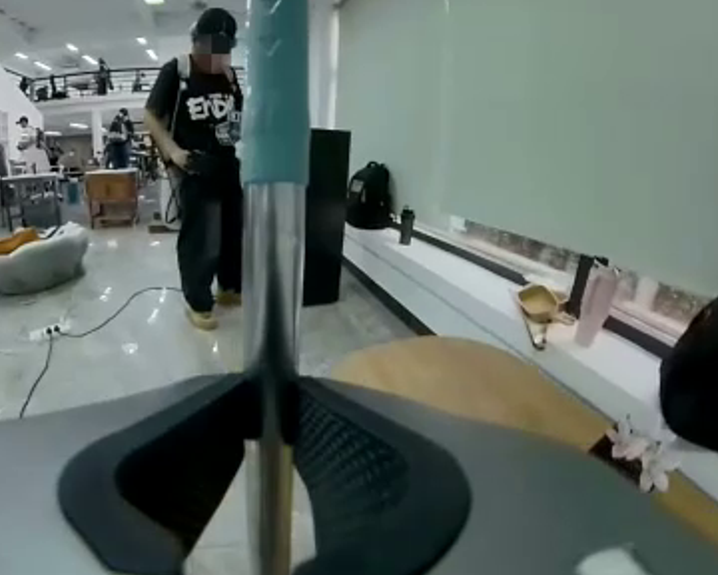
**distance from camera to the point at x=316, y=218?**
160.4 cm

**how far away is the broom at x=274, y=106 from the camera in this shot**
8.2 cm

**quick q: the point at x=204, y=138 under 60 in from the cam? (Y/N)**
Y

